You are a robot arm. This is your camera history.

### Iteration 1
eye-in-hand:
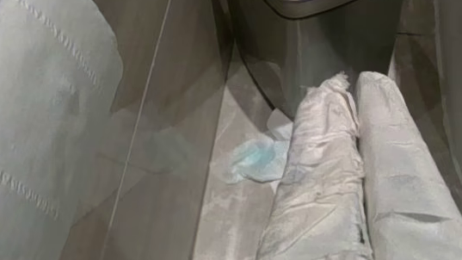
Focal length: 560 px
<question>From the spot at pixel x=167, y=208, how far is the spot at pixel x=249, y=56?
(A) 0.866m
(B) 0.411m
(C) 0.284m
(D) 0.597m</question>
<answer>C</answer>
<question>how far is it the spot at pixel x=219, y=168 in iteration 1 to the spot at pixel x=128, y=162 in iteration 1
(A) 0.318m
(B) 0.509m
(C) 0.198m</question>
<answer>A</answer>

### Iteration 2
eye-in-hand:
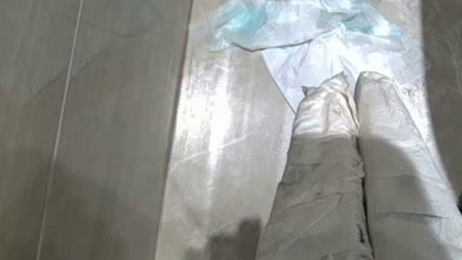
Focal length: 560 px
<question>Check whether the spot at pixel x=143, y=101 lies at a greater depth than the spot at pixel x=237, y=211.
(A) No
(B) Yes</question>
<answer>A</answer>
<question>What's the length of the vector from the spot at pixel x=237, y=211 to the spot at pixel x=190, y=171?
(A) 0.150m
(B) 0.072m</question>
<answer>B</answer>
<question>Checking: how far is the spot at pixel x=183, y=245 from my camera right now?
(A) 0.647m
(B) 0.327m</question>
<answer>A</answer>
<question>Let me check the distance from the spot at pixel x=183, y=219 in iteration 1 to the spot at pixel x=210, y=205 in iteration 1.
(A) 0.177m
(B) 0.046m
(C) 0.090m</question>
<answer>C</answer>
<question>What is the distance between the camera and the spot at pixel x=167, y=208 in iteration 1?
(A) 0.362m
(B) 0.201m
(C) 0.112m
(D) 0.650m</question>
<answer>D</answer>
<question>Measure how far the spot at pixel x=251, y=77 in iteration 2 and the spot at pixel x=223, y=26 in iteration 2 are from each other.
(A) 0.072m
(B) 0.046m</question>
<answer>A</answer>
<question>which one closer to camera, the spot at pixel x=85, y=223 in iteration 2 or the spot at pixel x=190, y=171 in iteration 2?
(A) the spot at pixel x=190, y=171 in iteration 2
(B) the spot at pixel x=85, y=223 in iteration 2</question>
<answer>B</answer>
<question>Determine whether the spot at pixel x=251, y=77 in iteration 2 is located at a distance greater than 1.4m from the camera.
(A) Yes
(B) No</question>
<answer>B</answer>
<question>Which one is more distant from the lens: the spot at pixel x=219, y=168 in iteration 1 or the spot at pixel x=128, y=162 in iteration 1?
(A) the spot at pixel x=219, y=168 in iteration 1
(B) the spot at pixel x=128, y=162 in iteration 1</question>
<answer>A</answer>
